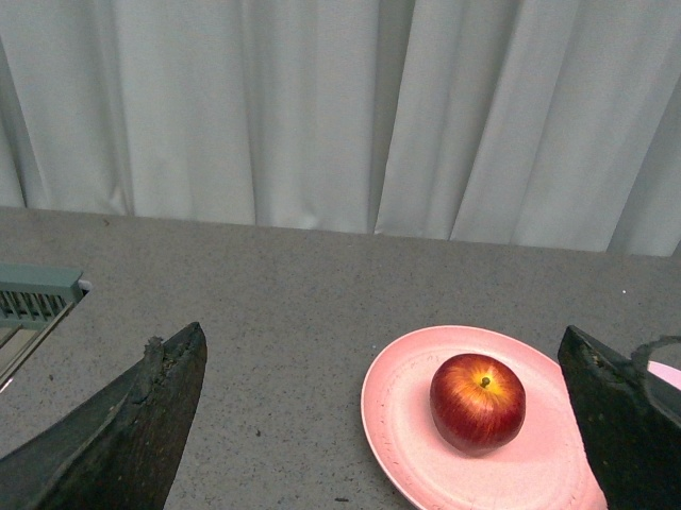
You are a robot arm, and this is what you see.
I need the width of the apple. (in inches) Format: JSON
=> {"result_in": 3}
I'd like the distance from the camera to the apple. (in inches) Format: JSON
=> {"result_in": 14}
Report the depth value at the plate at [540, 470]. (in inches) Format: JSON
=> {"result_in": 15}
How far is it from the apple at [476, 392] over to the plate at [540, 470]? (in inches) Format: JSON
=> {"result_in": 4}
